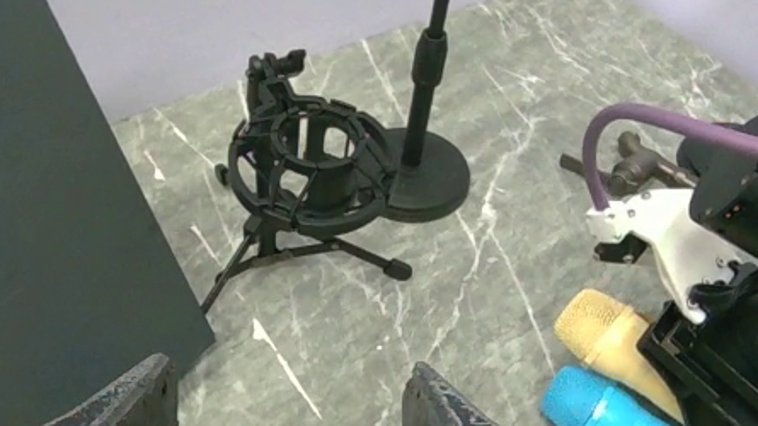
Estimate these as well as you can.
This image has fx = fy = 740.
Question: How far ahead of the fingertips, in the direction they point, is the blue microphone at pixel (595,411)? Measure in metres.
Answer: 0.158 m

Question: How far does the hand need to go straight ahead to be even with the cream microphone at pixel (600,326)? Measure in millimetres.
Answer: 189 mm

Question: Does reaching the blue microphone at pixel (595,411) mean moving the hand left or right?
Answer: Right

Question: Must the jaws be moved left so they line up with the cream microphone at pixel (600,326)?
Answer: No

